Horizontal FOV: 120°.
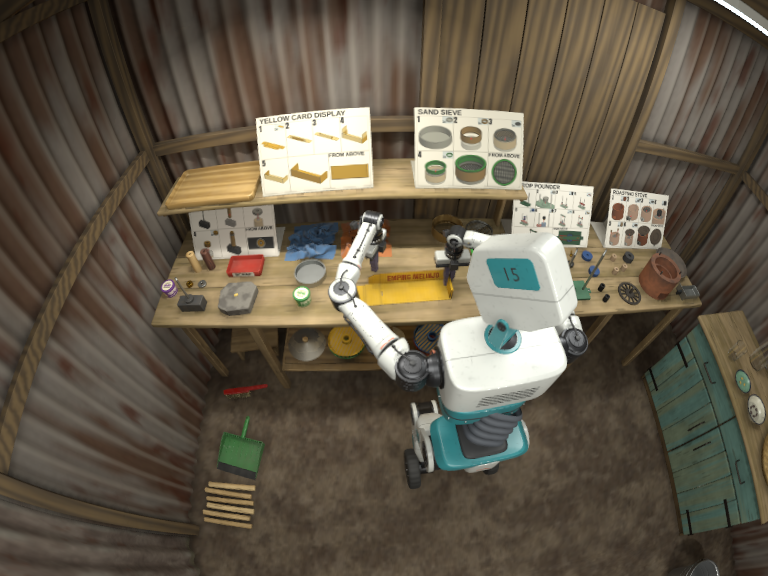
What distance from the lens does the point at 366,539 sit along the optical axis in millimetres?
1516

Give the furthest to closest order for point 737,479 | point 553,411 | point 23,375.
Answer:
point 553,411 → point 737,479 → point 23,375

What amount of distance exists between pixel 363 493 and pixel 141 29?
2324 millimetres

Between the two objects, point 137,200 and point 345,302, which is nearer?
point 345,302

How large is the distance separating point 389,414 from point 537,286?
1478 mm

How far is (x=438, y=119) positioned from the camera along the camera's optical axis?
4.002 feet

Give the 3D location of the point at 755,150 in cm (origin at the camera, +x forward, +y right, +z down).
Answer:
(122.0, 216.1, -80.0)

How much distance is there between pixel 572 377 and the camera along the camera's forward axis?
2.032m

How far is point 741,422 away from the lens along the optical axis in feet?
3.457

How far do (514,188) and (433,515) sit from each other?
1.578 meters

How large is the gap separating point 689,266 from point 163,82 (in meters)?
3.301

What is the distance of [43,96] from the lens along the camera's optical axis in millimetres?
690

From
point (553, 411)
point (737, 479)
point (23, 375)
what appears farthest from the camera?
point (553, 411)

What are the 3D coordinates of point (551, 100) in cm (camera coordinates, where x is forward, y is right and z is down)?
(125.1, 68.5, -76.7)

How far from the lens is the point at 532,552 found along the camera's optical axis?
1421 millimetres

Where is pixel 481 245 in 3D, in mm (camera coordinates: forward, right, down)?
(756, 208, -91)

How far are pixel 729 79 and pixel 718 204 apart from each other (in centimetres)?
87.5

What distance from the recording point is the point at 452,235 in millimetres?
1218

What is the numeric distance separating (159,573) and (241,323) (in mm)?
1215

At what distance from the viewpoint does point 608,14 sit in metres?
0.917

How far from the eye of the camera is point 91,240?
101.1 cm

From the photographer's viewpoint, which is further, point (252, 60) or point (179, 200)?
point (179, 200)
